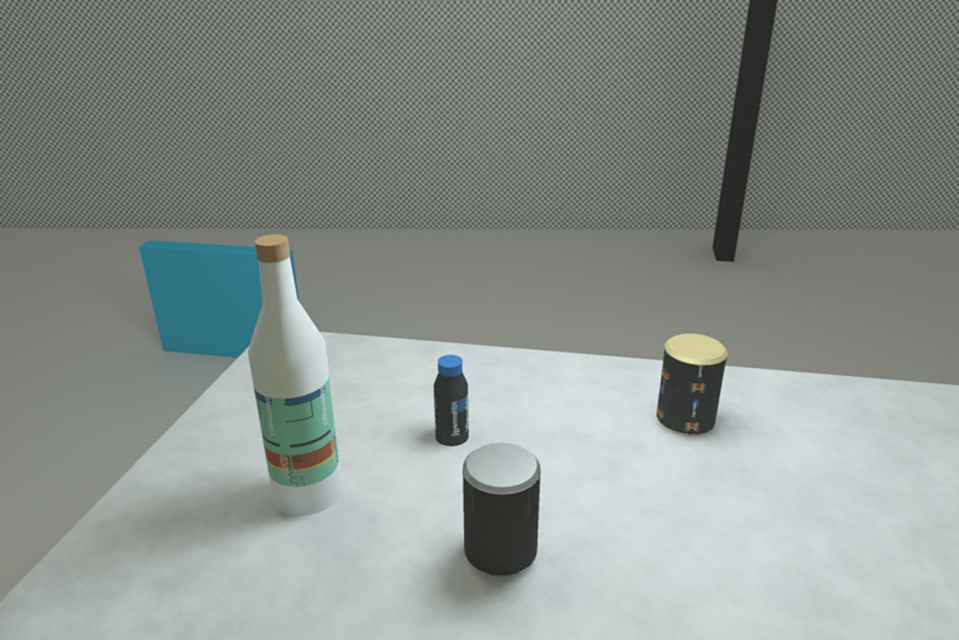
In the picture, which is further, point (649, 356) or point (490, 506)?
point (649, 356)

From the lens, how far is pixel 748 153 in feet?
9.588

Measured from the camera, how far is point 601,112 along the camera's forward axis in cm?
328.0

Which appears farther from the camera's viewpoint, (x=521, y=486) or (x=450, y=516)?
(x=450, y=516)

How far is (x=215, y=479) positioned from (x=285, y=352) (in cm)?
23.8

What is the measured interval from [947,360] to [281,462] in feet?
7.846

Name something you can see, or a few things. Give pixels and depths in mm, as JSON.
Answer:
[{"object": "bottle", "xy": [451, 402], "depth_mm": 847}]

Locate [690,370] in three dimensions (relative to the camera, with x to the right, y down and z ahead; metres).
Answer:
(0.251, 0.060, 0.849)

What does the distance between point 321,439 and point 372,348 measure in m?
0.369

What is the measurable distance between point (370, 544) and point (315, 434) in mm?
126

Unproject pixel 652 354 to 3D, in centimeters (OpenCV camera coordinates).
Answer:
(58.4, 11.5, 241.5)

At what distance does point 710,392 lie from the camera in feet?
2.831

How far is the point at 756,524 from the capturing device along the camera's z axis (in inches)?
29.68

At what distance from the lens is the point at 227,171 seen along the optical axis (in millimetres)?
3439

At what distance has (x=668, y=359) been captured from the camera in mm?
868

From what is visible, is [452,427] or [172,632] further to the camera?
[452,427]

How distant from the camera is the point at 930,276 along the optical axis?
298.4 cm

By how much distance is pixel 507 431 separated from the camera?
35.62 inches
